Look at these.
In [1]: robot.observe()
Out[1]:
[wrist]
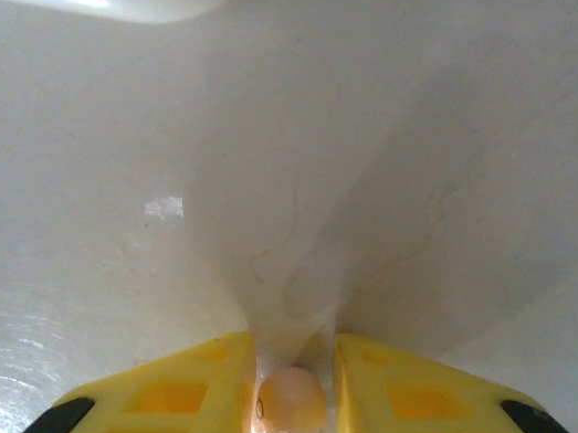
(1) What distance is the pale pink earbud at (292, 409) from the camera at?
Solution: It's 9.1 cm away.
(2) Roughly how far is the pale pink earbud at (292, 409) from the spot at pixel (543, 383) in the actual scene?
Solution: roughly 5.4 cm
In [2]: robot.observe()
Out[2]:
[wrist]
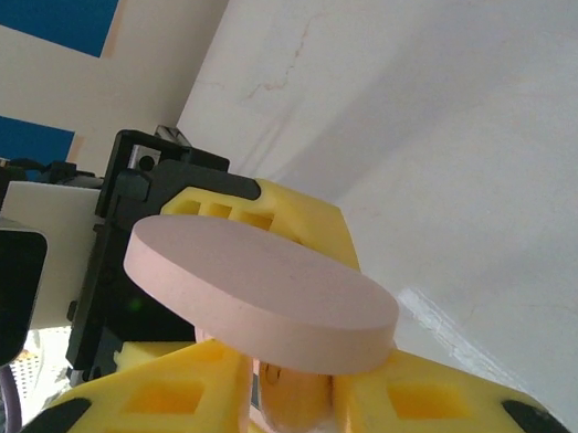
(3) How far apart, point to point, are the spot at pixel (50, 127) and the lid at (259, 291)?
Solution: Roughly 68.6 cm.
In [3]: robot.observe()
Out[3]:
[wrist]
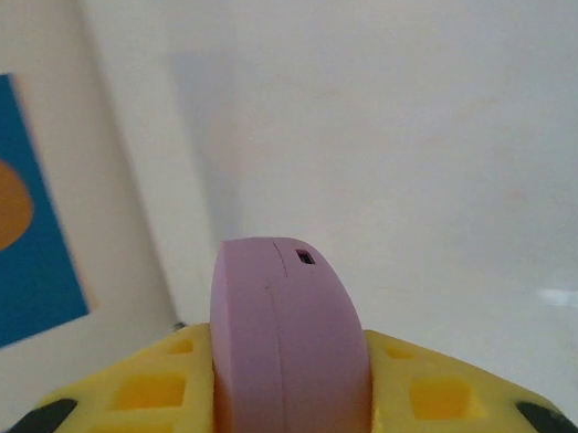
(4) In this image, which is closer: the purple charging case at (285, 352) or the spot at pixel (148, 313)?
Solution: I'd say the purple charging case at (285, 352).
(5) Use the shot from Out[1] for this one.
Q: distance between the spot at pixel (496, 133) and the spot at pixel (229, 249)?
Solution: Looks like 4.9 cm.
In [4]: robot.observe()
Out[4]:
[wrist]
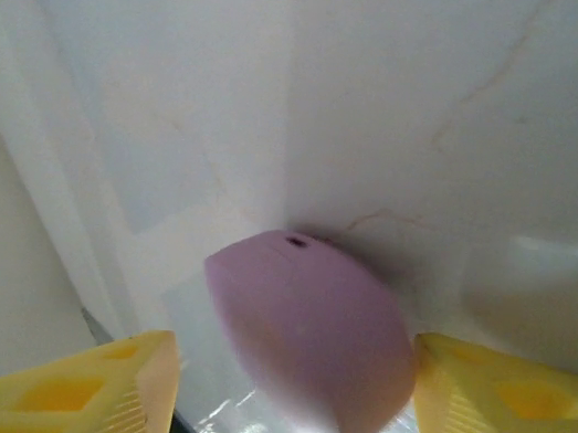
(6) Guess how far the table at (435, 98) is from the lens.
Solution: I'd estimate 6.7 cm.
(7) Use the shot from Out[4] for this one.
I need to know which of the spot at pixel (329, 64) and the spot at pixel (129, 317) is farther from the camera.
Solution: The spot at pixel (129, 317) is more distant.
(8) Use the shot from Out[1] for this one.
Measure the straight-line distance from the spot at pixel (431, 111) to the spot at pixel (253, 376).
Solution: Straight line: 6.3 cm.
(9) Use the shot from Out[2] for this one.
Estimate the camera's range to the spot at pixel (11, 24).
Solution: Maybe 54.5 cm.
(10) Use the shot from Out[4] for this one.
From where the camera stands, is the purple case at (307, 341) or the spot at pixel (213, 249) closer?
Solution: The purple case at (307, 341), it seems.
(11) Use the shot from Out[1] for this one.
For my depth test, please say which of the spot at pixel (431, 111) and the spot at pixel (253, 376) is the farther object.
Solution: The spot at pixel (253, 376) lies farther out.
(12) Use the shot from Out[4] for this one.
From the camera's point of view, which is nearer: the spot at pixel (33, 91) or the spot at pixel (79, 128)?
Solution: Going with the spot at pixel (79, 128).
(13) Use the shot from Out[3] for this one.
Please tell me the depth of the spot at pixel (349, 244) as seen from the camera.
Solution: Somewhere near 25.0 cm.
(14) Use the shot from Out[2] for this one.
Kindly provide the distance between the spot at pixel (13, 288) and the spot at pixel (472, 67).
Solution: Approximately 34.2 cm.
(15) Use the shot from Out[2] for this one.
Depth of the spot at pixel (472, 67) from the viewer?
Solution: About 34.3 cm.
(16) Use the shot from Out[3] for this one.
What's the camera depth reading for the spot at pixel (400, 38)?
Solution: That's 17.3 cm.
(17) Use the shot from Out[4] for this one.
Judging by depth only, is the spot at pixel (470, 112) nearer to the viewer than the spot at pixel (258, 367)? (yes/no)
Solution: Yes
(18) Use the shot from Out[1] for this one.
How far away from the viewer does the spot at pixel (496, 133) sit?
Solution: Roughly 6.4 cm from the viewpoint.
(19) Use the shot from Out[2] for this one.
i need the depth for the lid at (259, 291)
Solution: The lid at (259, 291) sits about 7.6 cm away.
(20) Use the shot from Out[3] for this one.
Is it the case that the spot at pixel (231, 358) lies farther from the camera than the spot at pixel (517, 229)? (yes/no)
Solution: No
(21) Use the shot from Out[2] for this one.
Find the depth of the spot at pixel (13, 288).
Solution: Estimated at 15.0 cm.
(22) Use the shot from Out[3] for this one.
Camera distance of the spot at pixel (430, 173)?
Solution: About 18.3 cm.
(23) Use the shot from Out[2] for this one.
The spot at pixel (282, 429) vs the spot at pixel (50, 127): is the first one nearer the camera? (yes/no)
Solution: Yes
